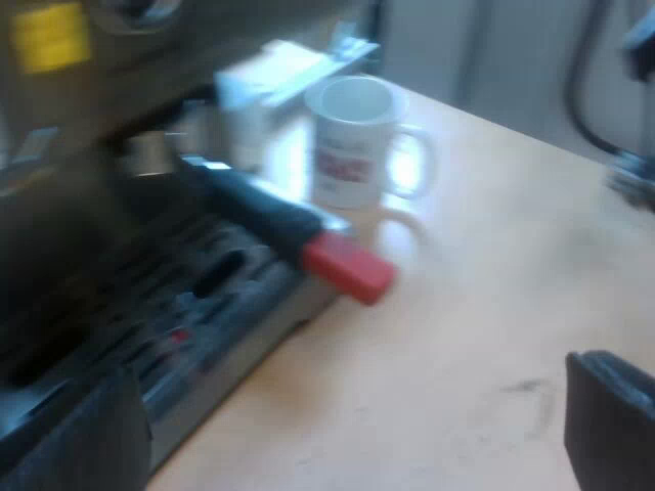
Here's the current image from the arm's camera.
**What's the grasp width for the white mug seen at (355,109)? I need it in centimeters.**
10.1 centimeters

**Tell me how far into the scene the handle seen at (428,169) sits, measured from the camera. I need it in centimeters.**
55.7 centimeters

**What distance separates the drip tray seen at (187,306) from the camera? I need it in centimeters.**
41.5 centimeters

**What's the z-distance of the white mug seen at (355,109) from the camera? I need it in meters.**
0.589 meters

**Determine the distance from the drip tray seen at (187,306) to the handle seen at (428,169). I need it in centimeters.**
25.7 centimeters

